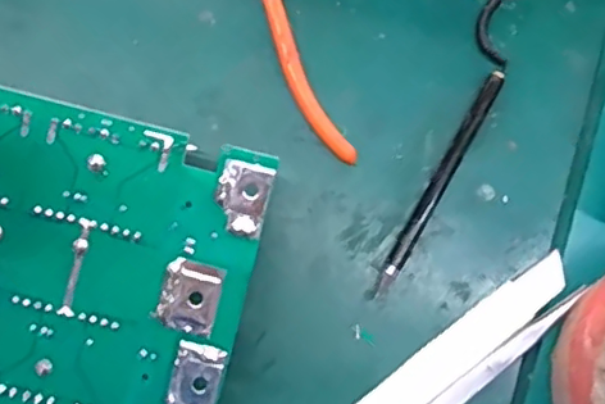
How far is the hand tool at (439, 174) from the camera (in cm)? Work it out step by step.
Edge pixels: (501, 70), (374, 297)
Physical size parallel to the image plane ≈ 13.6 cm
Size in the image = √((501 − 374)² + (297 − 70)²) = 260 px
Focal length ≈ 720 px
Distance = focal length × physical size / size in the image = 720 × 13.6 / 260 = 37.7 cm
